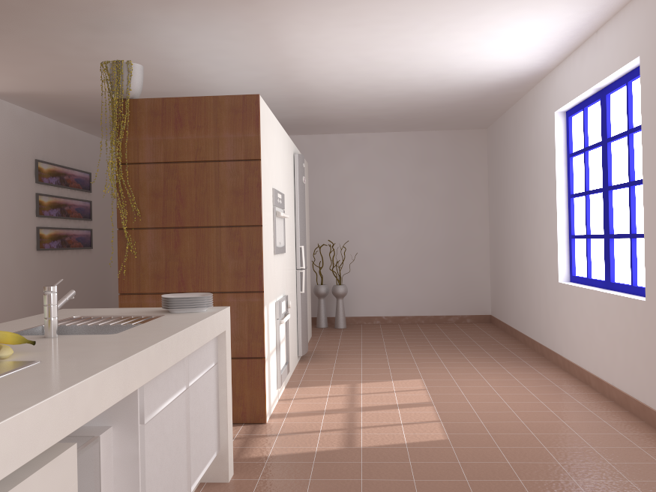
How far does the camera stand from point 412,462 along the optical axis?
3.30 m

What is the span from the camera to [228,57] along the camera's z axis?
498 centimetres

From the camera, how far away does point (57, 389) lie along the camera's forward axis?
140 centimetres

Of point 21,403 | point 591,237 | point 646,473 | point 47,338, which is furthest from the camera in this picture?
point 591,237

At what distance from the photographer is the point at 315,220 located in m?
8.73

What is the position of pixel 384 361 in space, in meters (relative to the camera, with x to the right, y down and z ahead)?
(0.50, 1.04, 6.01)

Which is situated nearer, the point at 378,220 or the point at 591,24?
the point at 591,24

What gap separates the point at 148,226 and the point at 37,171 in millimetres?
3433

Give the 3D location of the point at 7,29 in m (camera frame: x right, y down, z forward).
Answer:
(-2.05, -1.39, 4.20)

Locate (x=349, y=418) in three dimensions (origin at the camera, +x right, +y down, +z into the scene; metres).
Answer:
(0.13, 1.06, 4.12)

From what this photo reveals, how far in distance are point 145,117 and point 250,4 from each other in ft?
3.06

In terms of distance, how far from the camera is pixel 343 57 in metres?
5.06

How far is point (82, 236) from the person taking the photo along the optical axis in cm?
795

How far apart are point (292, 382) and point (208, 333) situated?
2.60 metres

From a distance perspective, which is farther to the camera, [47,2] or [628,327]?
[628,327]

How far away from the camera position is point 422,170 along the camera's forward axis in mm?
8656

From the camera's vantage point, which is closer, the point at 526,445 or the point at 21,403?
the point at 21,403

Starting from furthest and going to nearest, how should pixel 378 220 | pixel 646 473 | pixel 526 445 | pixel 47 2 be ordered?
pixel 378 220
pixel 47 2
pixel 526 445
pixel 646 473

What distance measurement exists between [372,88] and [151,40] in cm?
230

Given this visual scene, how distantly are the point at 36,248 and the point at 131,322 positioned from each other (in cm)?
475

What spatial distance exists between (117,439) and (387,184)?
22.8 feet

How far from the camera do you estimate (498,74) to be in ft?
18.8

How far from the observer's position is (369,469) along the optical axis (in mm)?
3201
